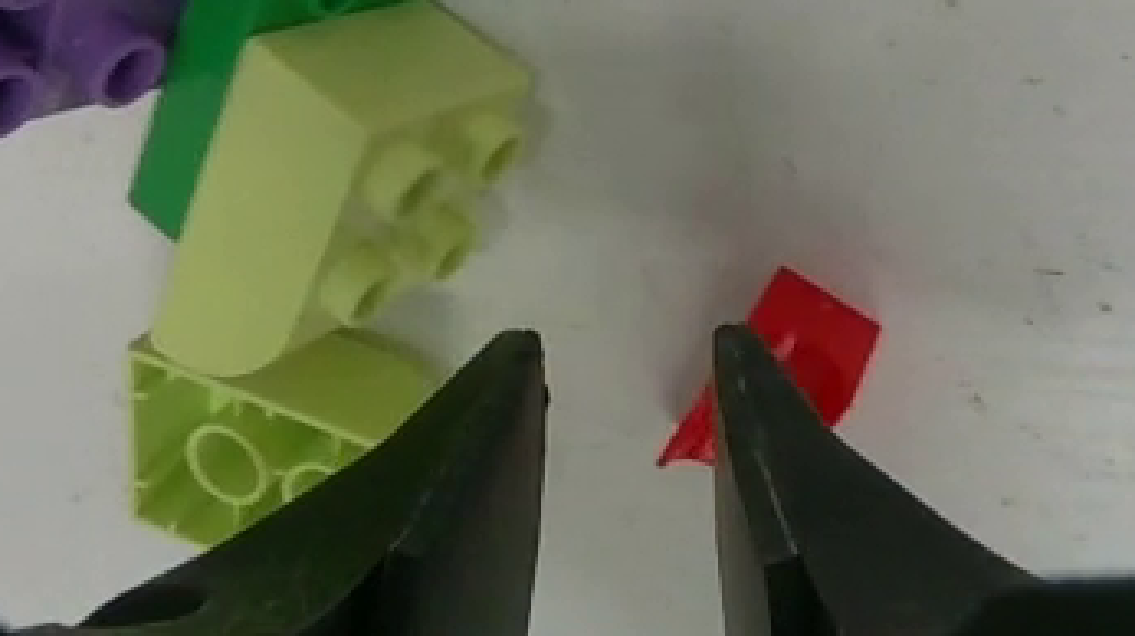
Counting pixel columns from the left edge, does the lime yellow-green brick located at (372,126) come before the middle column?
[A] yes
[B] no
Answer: A
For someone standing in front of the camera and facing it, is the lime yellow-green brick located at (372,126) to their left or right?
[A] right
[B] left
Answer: A
